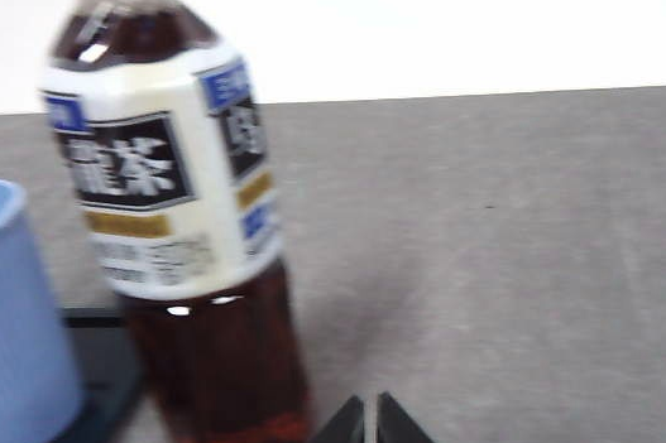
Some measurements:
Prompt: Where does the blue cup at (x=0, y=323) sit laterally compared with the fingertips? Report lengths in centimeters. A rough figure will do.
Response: 14 centimeters left.

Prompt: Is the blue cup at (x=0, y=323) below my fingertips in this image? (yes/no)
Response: No.

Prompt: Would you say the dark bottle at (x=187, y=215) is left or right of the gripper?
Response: Left.

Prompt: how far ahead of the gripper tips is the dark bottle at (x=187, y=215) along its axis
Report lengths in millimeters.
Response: 78 millimeters.

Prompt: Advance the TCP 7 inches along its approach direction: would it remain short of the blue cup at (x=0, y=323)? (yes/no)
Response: No.

